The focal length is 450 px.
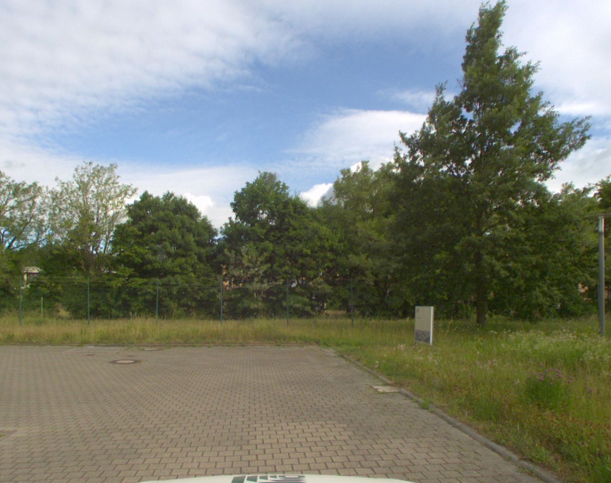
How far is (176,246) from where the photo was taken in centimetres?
3254

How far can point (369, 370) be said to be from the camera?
9209mm

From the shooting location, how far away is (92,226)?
116 feet

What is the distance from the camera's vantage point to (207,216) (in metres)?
38.1

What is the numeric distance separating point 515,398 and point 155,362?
8.38 metres

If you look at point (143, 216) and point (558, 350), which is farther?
point (143, 216)

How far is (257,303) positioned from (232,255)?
4.10 m

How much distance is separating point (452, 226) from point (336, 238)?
15.6 metres

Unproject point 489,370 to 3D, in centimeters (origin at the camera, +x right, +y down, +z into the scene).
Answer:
(280, 197, 706)

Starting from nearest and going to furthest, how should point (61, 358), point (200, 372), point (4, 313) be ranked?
point (200, 372) < point (61, 358) < point (4, 313)

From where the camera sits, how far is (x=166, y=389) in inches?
309

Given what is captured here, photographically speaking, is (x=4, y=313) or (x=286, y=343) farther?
(x=4, y=313)

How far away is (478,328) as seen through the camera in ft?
57.6

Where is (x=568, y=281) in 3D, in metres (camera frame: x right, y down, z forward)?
(9.42, 1.53, 17.37)

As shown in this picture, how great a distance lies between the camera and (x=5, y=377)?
852cm

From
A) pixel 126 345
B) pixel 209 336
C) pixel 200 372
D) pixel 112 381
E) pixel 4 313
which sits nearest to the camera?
pixel 112 381

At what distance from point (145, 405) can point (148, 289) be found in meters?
24.8

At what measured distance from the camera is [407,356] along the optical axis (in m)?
9.55

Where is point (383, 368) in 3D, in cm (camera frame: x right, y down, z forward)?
(152, 254, 902)

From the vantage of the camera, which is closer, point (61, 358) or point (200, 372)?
point (200, 372)

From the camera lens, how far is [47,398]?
7.02 metres

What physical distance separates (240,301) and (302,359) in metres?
22.1

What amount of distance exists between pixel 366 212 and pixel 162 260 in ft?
56.2
